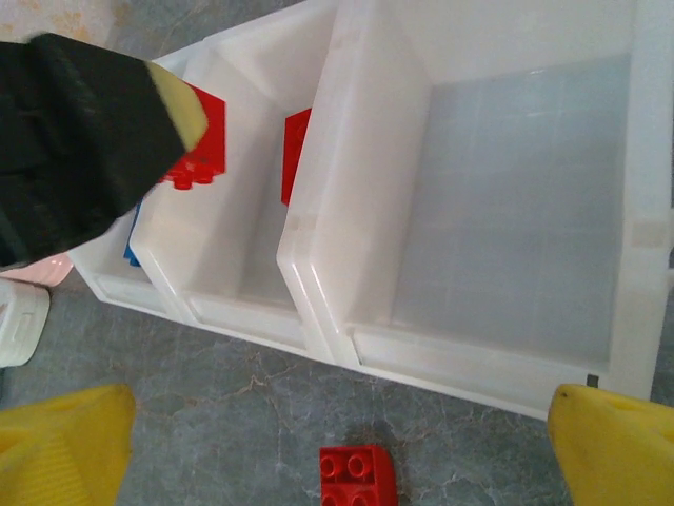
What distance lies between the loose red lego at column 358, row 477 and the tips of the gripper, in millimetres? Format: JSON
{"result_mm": 120}
